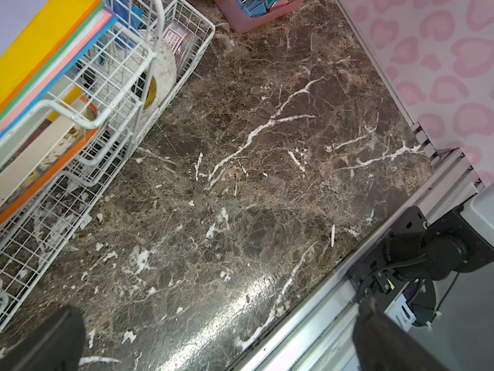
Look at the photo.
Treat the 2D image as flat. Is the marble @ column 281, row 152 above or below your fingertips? above
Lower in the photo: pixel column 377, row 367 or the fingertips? pixel column 377, row 367
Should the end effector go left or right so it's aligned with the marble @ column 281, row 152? right
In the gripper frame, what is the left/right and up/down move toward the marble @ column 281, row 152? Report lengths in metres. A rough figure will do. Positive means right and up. [0.10, -0.11]
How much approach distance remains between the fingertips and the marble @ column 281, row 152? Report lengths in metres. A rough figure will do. 0.34
